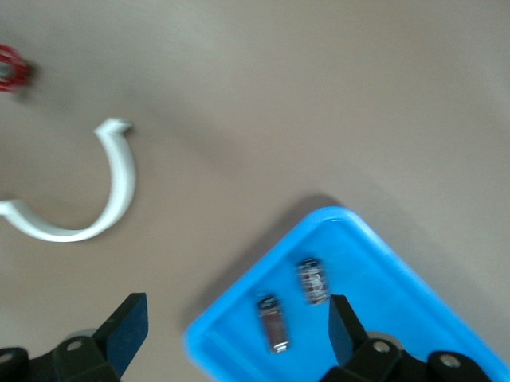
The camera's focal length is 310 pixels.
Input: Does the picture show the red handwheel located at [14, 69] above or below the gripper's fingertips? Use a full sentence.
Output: In the picture, the red handwheel located at [14, 69] is above the gripper's fingertips.
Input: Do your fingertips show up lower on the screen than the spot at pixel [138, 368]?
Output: No.
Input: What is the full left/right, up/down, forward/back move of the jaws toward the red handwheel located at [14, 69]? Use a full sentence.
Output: The TCP reaches the red handwheel located at [14, 69] after a tool-frame translation of 0.254 m to the left, 0.183 m up and 0.186 m forward.
